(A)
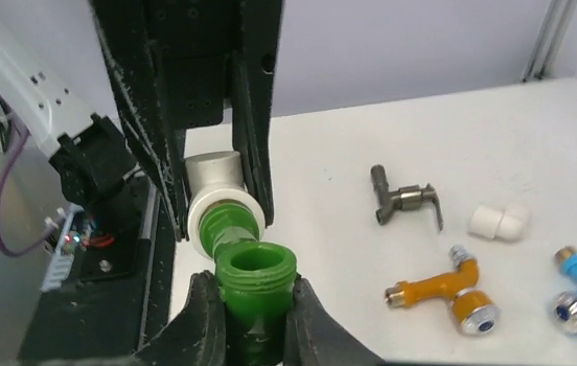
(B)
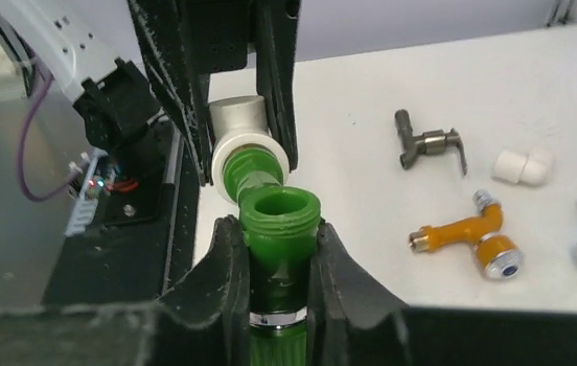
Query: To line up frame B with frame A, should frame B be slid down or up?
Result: down
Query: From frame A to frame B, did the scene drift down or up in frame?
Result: up
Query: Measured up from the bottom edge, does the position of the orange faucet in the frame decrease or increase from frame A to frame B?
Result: increase
